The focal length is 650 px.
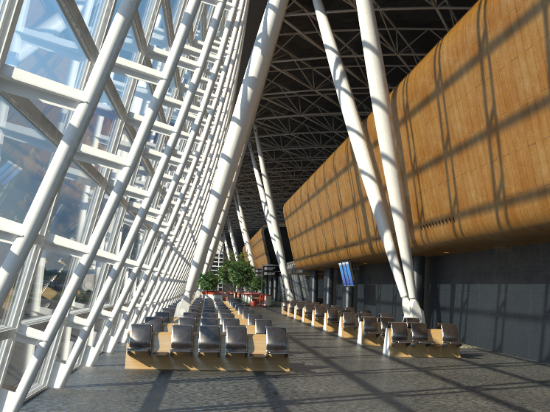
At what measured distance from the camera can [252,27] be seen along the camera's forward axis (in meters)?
32.4

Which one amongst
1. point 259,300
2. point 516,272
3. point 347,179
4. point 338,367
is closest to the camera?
point 338,367

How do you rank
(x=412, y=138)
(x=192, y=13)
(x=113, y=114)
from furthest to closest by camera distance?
(x=412, y=138)
(x=113, y=114)
(x=192, y=13)

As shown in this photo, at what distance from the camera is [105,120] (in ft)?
31.2

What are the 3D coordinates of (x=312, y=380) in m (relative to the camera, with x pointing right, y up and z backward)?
(0.69, -3.18, -11.57)

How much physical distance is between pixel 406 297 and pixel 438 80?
8076mm

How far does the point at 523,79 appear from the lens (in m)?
13.0

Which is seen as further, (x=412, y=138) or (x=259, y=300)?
(x=259, y=300)

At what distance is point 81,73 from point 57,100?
2682 mm

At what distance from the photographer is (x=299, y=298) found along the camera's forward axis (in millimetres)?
61694

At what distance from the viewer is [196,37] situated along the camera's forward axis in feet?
57.4

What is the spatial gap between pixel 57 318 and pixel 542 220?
9906 mm

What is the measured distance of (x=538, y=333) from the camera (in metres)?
16.3

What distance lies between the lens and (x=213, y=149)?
2160 cm

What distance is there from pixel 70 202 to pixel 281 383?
4.84 metres

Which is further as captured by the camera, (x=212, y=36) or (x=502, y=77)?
(x=502, y=77)

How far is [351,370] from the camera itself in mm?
13224

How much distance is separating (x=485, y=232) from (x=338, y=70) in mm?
10517

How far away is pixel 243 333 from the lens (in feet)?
42.4

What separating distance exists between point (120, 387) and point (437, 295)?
52.4 ft

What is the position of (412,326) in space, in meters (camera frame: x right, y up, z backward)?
(3.58, -3.11, -16.60)

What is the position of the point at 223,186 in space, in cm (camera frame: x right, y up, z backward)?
(-157, 59, -2015)

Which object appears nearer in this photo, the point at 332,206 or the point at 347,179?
the point at 347,179
